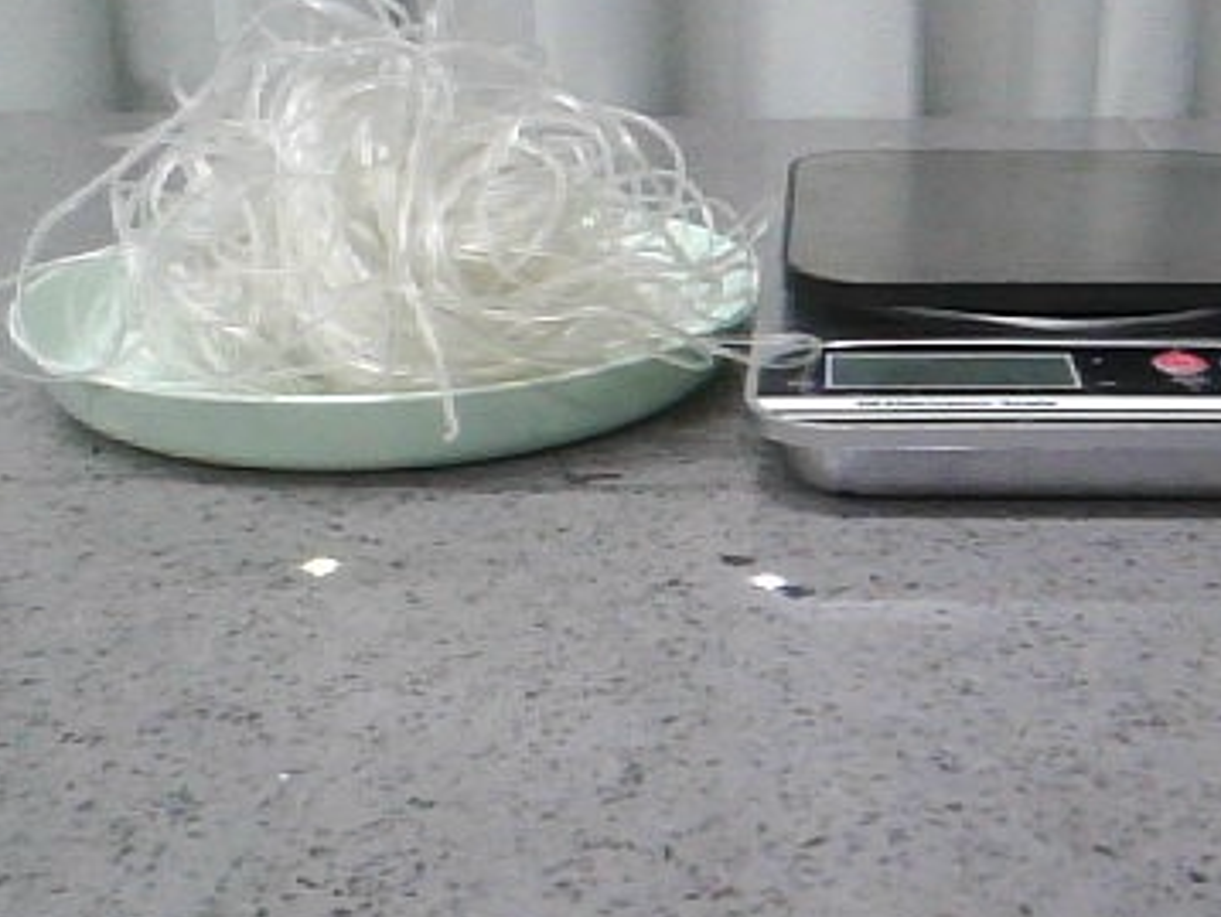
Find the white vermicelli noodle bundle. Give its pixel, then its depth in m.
(516, 216), 0.349 m
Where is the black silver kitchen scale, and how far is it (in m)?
(1123, 322), 0.385 m
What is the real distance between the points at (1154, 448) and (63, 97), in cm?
64.0
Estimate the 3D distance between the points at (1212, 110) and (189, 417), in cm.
58.9
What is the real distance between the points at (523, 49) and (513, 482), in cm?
50.0
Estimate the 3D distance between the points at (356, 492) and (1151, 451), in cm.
16.6
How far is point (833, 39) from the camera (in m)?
0.76
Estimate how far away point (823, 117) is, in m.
0.77
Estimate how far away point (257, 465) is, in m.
0.36
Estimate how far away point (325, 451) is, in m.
0.35
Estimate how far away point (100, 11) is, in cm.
78.5
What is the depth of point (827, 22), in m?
0.76
